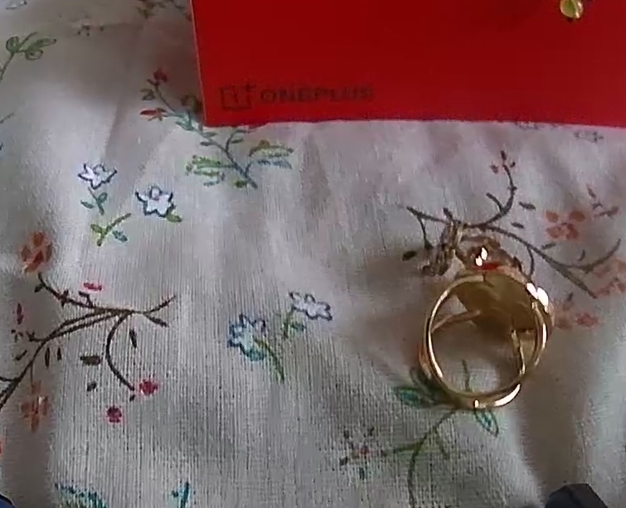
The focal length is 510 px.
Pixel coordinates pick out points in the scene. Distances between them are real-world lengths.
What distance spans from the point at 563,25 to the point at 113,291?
0.126 metres

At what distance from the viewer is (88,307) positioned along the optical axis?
0.116m

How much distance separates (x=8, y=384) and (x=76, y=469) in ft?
0.078

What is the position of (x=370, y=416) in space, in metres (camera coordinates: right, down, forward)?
(0.010, 0.029, 0.105)

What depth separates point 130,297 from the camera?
0.386ft

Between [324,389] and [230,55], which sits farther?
[230,55]

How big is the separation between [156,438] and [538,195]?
4.13 inches

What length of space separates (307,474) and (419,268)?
0.051 m

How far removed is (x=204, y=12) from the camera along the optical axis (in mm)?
133

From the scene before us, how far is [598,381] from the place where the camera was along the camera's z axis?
0.109 m

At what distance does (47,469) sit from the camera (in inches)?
3.73

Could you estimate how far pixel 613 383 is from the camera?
0.109 m

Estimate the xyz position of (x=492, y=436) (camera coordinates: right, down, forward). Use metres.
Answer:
(0.033, 0.033, 0.103)

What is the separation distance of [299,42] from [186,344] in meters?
0.078

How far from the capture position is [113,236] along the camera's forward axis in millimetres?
127

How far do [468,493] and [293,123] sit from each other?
0.103 m

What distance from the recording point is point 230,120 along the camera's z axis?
157mm

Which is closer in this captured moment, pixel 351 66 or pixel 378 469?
pixel 378 469

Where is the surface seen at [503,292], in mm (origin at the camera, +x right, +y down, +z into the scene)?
(39, 7, 117)

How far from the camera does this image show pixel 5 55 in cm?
17.3
